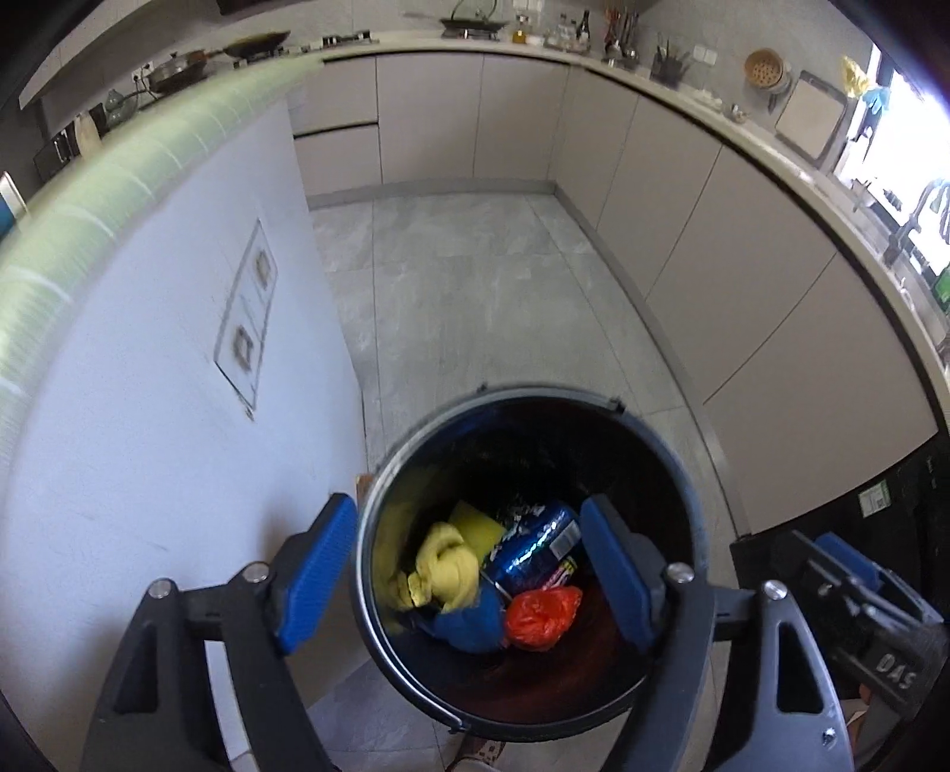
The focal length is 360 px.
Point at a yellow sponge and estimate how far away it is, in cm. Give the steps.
Pixel: (475, 526)
Opposite edges: (449, 517), (493, 548)
Apparent size = √((493 - 449)² + (548 - 517)²) = 54 px
Actual size ≈ 5.8 cm
Depth = focal length · actual size / apparent size = 360 · 5.8 / 54 = 38.7 cm
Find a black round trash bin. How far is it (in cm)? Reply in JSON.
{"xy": [678, 478], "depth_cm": 23.0}
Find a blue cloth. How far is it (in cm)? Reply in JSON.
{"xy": [469, 621], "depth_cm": 29.8}
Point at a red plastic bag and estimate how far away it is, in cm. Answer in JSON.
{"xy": [542, 618], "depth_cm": 29.6}
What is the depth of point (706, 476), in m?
0.950
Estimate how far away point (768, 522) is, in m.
0.727
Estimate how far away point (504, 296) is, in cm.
125.4
